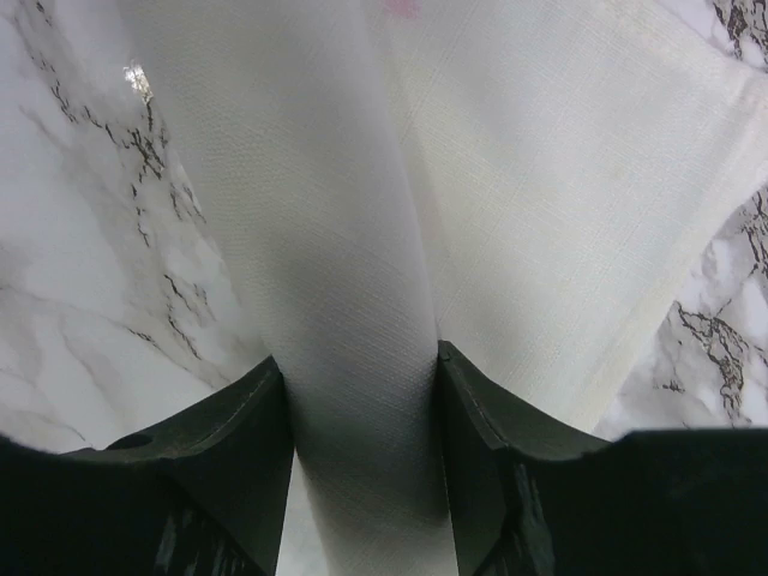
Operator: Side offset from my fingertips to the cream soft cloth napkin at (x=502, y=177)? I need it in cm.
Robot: right by 4.1 cm
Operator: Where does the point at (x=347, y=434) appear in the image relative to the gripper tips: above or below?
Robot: below
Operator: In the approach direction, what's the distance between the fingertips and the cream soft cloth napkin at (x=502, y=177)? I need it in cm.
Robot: 3.6 cm
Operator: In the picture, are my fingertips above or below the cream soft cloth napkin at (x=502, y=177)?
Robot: below
